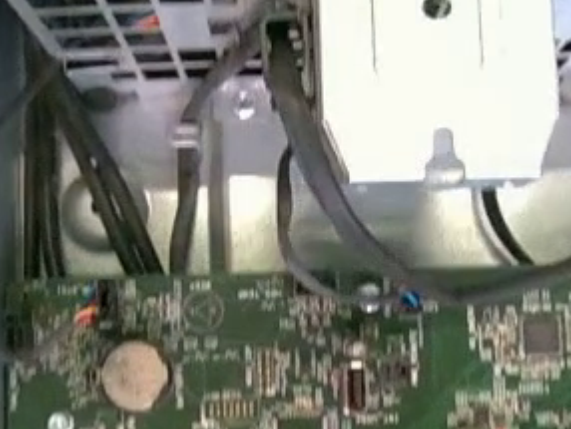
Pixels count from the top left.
Is point [80, 370] further away from the camera than point [506, 12]?
[A] Yes
[B] No
Answer:
A
Let me check the distance from point [104, 134] to point [506, 12].
[A] 14 centimetres
[B] 5 centimetres
[C] 9 centimetres
Answer:
A
Based on this photo, what's the distance between point [436, 324] and point [450, 422]?
[A] 14 centimetres
[B] 6 centimetres
[C] 3 centimetres
[D] 1 centimetre
Answer:
C
Give me the depth of point [104, 134].
[A] 19 centimetres
[B] 27 centimetres
Answer:
B
How far is point [78, 126] from where the picture was taken?
[A] 26 centimetres
[B] 98 centimetres
[C] 50 centimetres
[D] 191 centimetres
Answer:
A
